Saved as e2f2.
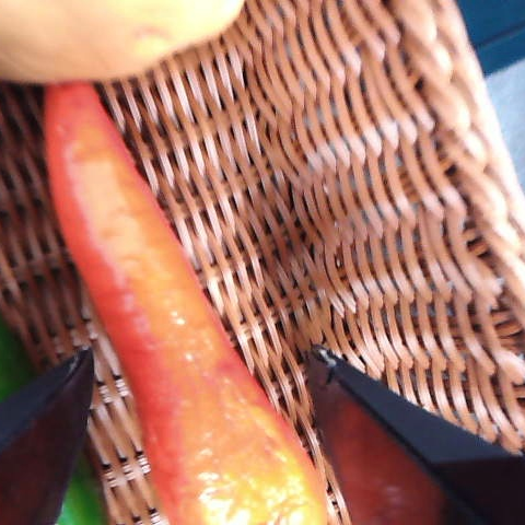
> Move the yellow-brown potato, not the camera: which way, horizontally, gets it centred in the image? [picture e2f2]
right
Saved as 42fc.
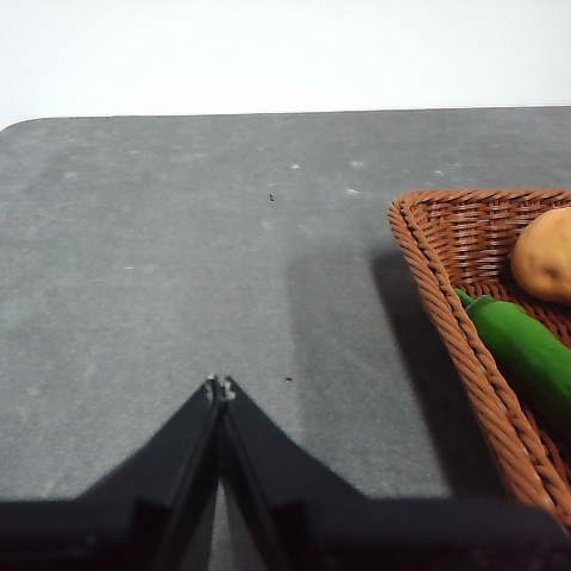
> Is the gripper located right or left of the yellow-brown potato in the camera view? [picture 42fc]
left
